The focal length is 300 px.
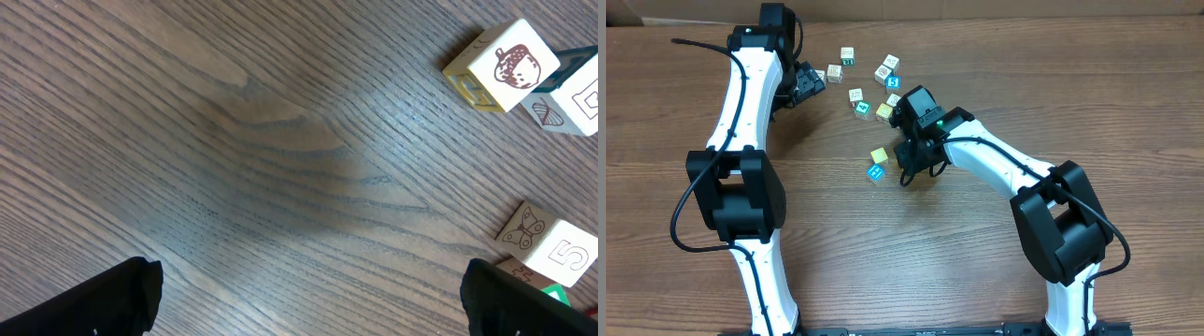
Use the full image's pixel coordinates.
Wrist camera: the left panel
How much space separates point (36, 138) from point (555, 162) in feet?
1.028

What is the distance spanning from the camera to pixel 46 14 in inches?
6.57

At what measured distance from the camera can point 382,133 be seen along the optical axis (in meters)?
0.178

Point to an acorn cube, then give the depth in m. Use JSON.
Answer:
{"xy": [504, 66], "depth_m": 0.138}

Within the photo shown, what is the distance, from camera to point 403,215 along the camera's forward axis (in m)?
0.189

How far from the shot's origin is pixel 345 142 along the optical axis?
17.9cm

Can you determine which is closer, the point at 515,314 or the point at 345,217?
the point at 515,314

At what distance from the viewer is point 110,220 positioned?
0.637ft

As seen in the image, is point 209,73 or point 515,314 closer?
point 515,314

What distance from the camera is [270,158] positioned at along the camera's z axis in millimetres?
183

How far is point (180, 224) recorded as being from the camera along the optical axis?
19.4 cm

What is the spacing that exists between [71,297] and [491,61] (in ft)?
0.572

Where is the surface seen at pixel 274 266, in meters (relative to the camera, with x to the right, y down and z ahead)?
(-0.016, 0.064, 0.199)

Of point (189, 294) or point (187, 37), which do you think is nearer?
point (187, 37)

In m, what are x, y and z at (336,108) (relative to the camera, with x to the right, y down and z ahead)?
(0.021, -0.035, 0.175)

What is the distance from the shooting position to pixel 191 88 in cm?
17.4

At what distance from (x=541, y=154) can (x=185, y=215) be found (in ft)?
0.724
